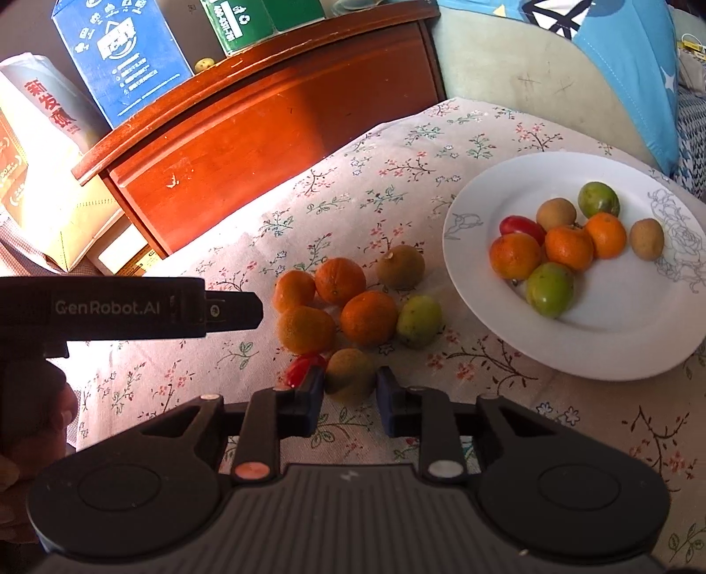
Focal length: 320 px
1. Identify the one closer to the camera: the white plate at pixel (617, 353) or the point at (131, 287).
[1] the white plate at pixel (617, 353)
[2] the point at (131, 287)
[2] the point at (131, 287)
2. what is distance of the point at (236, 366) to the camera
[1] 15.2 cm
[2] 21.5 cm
[2] 21.5 cm
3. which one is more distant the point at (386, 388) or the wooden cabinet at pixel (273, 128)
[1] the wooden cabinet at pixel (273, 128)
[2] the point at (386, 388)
[1] the wooden cabinet at pixel (273, 128)
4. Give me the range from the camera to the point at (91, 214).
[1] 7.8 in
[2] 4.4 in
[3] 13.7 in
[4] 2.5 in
[3] 13.7 in
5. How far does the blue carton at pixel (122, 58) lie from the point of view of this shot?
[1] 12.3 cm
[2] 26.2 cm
[2] 26.2 cm
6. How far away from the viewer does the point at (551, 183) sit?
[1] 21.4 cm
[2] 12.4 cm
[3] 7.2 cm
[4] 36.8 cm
[1] 21.4 cm
